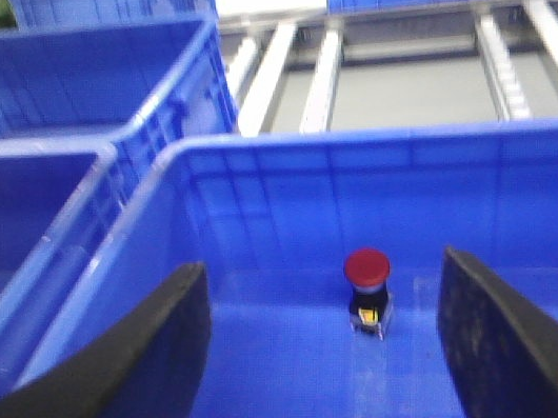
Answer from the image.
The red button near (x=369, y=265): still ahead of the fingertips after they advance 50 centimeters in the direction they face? No.
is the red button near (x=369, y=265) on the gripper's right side Yes.
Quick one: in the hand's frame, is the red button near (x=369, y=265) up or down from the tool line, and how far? Down by 16.7 centimeters.
